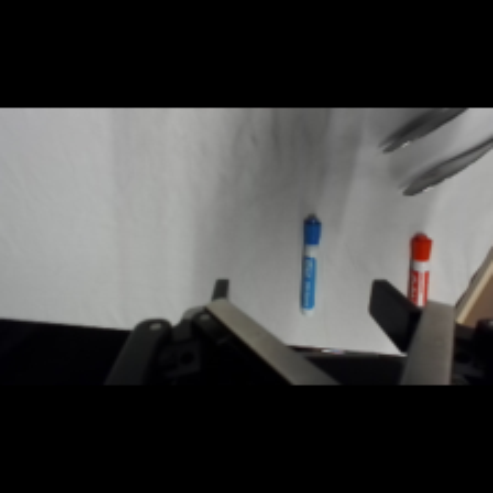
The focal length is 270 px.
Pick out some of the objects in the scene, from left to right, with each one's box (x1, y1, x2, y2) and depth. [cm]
1. blue marker: [302, 216, 321, 317], 30.2 cm
2. red marker: [409, 233, 434, 308], 30.6 cm

